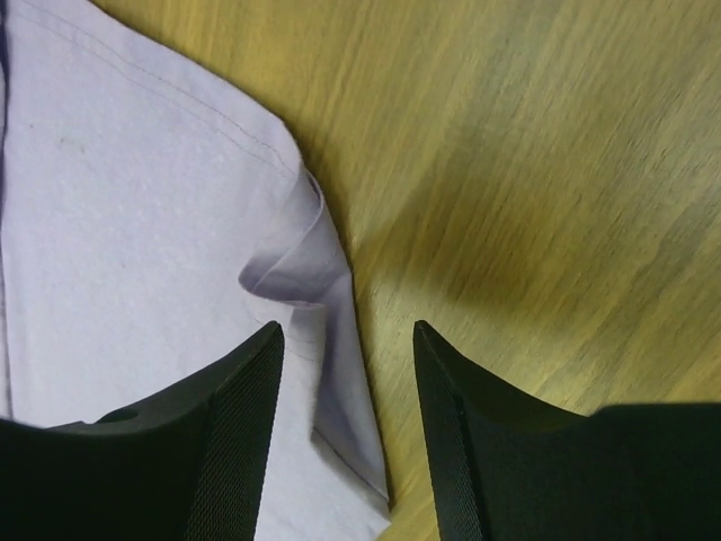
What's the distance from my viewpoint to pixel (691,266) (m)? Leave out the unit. 0.126
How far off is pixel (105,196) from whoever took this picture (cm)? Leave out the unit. 21.7
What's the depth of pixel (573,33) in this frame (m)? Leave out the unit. 0.120
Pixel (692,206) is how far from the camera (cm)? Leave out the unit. 12.2
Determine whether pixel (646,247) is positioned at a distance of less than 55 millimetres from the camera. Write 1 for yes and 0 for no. 0
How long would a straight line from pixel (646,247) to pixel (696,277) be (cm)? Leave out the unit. 1.6
